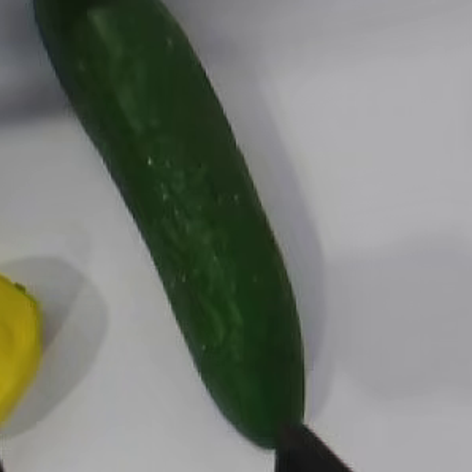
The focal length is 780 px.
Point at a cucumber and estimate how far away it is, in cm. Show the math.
Pixel: (135, 84)
Edge pixels: (135, 218), (245, 165)
Size in the image = √((245 - 135)² + (218 - 165)²) = 122 px
Physical size ≈ 3.8 cm
Distance from the camera = focal length · physical size / size in the image = 780 · 3.8 / 122 = 24.3 cm
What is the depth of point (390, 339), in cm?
30.4
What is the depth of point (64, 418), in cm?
27.9
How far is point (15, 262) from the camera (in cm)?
27.3
